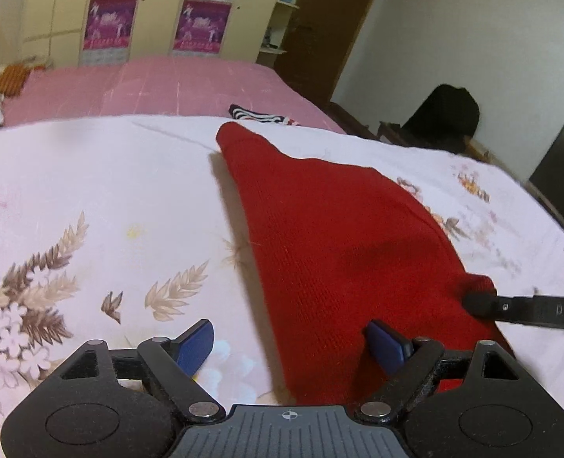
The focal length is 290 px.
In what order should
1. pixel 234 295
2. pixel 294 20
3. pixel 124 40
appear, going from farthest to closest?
pixel 294 20 → pixel 124 40 → pixel 234 295

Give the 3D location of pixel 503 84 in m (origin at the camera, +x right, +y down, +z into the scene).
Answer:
(1.654, -1.164, 1.572)

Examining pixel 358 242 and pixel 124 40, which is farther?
pixel 124 40

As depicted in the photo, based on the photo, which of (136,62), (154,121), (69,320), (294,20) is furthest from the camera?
(294,20)

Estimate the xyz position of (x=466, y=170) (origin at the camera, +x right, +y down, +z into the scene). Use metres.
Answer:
(0.401, -0.138, 0.549)

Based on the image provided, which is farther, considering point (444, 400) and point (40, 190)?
point (40, 190)

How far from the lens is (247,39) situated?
2.093m

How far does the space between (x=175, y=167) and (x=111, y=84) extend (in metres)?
1.275

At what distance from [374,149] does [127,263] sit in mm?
412

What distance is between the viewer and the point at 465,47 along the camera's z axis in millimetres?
1777

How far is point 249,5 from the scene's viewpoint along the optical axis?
186.3 cm

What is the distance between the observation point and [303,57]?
2797 millimetres

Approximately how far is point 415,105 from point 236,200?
2716 mm

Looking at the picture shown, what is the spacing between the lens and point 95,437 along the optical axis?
4.3 cm

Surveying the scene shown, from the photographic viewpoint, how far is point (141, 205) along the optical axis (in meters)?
0.222

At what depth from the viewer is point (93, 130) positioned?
282 millimetres

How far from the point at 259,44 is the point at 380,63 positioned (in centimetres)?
133.8

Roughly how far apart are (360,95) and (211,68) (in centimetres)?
212.2

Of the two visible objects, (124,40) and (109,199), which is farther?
(124,40)

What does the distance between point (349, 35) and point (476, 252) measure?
10.840 ft

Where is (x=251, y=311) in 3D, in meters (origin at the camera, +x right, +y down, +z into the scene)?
(-0.020, 0.053, 0.185)

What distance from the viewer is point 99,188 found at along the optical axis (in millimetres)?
220

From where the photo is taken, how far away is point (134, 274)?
175mm
